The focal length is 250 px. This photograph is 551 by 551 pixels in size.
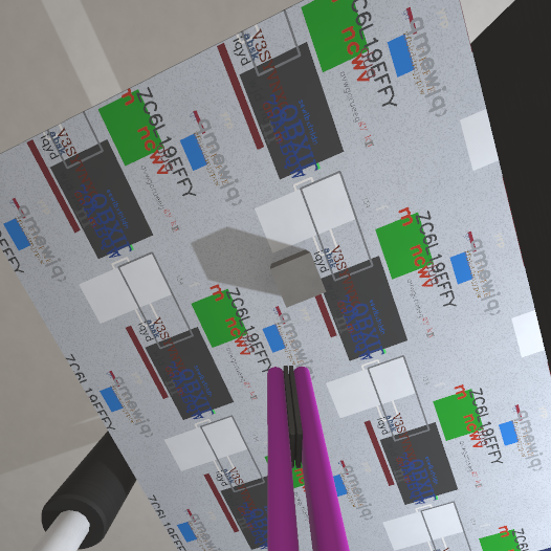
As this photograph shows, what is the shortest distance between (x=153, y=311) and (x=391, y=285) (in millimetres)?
277

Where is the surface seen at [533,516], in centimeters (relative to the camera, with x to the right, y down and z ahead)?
(34.4, 32.3, 34.1)

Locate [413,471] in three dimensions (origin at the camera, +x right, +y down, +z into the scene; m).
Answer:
(0.179, 0.257, 0.331)

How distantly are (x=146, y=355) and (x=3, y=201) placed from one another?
233mm

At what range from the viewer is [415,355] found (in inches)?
11.96

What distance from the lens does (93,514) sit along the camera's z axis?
0.32m

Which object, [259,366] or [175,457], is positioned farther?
[175,457]

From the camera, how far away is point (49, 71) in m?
0.89

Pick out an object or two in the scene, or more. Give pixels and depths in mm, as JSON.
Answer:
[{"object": "cube", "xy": [296, 278], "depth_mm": 246}]

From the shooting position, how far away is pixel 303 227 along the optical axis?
0.917 ft

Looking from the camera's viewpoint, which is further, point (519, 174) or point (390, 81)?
point (519, 174)

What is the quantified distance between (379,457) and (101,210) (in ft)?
1.48

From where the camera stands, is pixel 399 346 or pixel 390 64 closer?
pixel 390 64

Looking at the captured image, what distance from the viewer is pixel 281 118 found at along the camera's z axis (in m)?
0.26

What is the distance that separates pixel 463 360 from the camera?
11.99 inches

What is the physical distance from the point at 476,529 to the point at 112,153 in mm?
655

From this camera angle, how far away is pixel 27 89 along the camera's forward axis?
900 millimetres

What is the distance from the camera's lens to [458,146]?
266 millimetres
